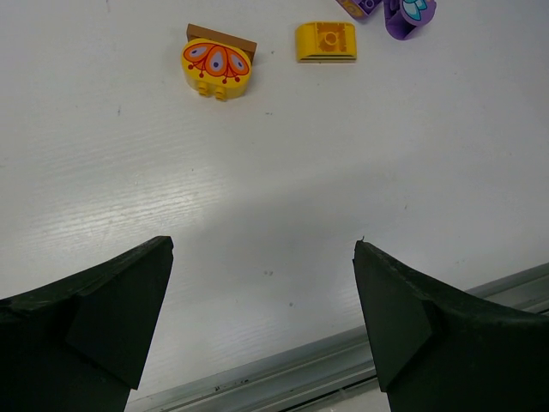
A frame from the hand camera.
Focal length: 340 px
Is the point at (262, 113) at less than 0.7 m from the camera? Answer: yes
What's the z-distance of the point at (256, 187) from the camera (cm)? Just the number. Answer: 33.8
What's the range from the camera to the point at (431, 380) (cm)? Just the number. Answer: 7.6
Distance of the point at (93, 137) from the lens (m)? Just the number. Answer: 0.312
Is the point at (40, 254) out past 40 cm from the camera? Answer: no
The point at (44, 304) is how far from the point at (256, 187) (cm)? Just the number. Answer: 27.0
